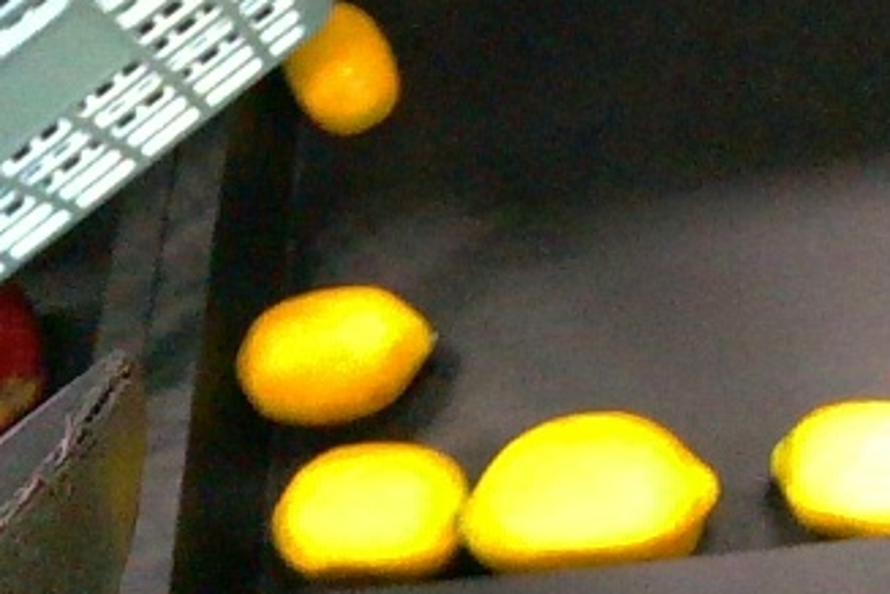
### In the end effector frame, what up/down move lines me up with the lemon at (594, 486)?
down by 23.0 centimeters

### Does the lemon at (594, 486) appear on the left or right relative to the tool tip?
right

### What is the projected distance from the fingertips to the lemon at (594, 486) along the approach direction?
20.4 centimeters

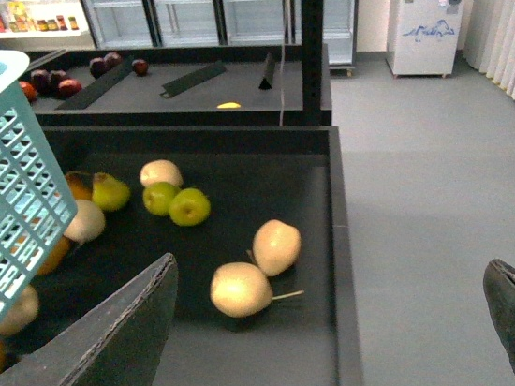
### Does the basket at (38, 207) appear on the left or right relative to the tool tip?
left

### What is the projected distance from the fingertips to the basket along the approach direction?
26.4 centimeters

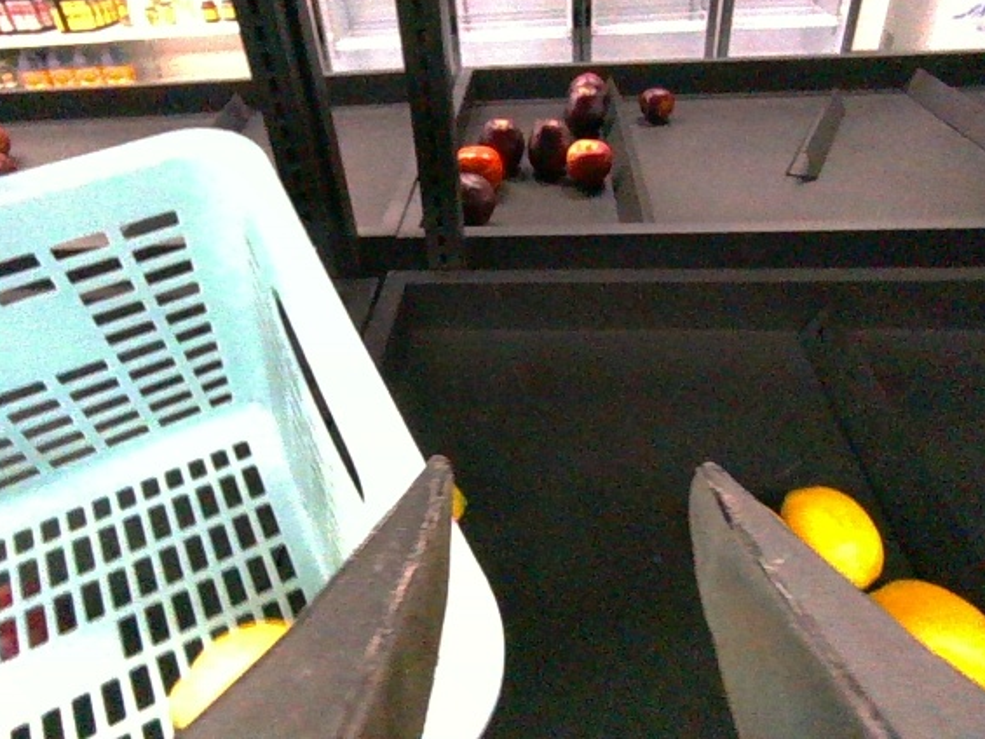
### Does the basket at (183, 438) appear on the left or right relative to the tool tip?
left

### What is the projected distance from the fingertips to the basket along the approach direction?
24.4 centimeters

